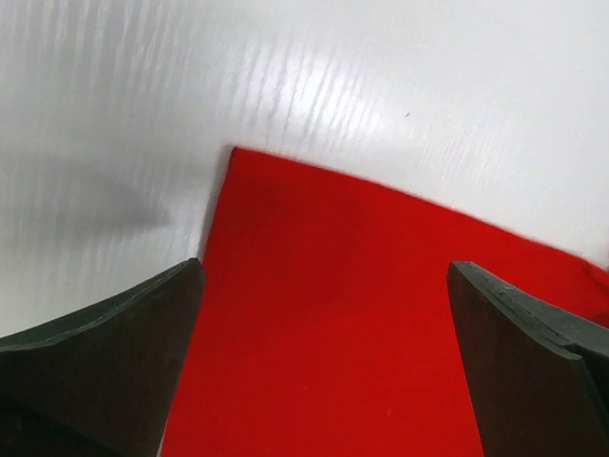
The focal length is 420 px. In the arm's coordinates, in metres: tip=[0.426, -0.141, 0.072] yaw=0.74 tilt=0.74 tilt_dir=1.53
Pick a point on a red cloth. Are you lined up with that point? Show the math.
Red cloth: pixel (322, 368)
Where the gripper would land if lowered straight down: (270, 226)
Error right in the picture ≈ 0.025 m
Error up in the picture ≈ -0.093 m
Picture right, in the arm's axes = (cos(yaw), sin(yaw)) = (cos(0.74), sin(0.74)) = (0.738, 0.674)
Picture up, in the arm's axes = (-sin(yaw), cos(yaw)) = (-0.674, 0.738)
Move = error right * picture right + error up * picture up = 0.025 * (0.738, 0.674) + (-0.093) * (-0.674, 0.738) = (0.081, -0.052) m
Target = tip + move = (0.426, -0.141) + (0.081, -0.052) = (0.507, -0.193) m
Length of the move = sqrt(0.081^2 + (-0.052)^2) = 0.096 m
Lined up (within 0.02 m)? 0.096 >= 0.02, so no
